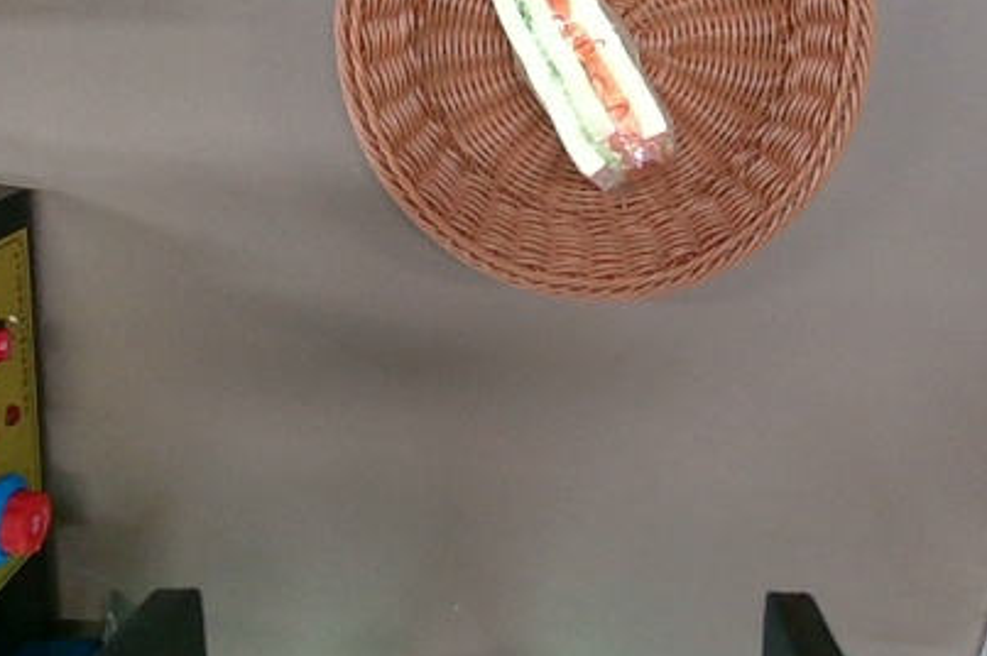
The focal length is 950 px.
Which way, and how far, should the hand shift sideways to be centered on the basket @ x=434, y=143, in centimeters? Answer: 6.2 centimeters to the left
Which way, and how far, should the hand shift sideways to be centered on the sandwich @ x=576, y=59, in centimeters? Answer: 2.1 centimeters to the right
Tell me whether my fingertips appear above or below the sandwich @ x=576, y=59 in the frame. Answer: below
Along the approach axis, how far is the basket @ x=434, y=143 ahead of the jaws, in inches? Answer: 16.7 inches
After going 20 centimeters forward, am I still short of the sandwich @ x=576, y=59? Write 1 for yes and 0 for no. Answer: 1
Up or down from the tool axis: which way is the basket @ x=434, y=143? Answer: up
